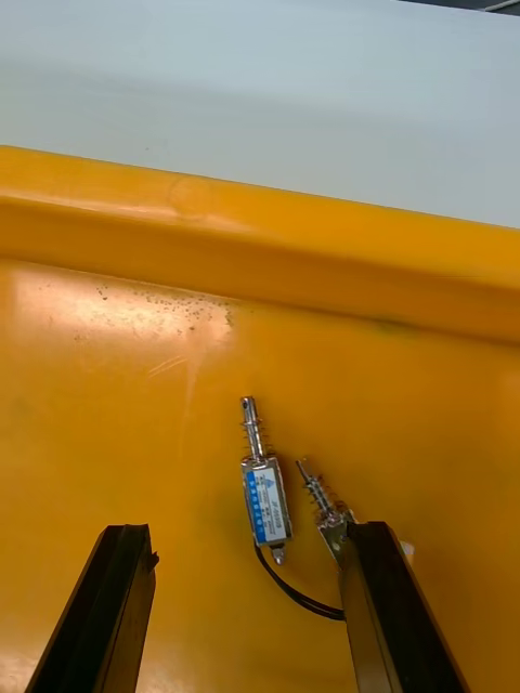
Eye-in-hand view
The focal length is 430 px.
The camera depth at the point at [250, 229] is 10.9 cm.
Judging by eye, the point at [192, 273] is 15.0 cm from the camera.
As the crow flies, the point at [302, 379] to the point at [466, 399] is 6.6 cm.
The straight-line distance between the point at [192, 273] and the point at [301, 175] is 7.1 cm.
A string stretched from the point at [38, 345] to the point at [183, 685] would measure 14.5 cm.
In this image, the depth of the point at [183, 685] is roughly 16.1 cm.
